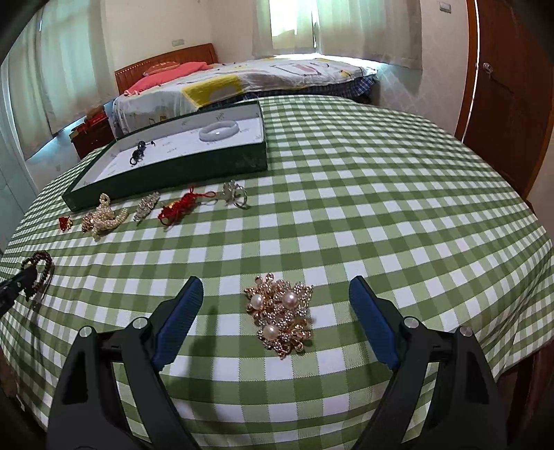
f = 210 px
### How far does pixel <208, 319> lie from the point of view of this shot?
approx. 4.7 inches

### Pixel <294, 154> and pixel <186, 205>: which one is nearer to the camera?
pixel <186, 205>

### Estimate the camera's range to pixel <230, 338>.
approx. 4.4 inches

### Which is closer: pixel <407, 242>, pixel <228, 317>?
pixel <228, 317>

### How far into the scene is pixel <99, 285>, counting from the camera?
approx. 5.4 inches

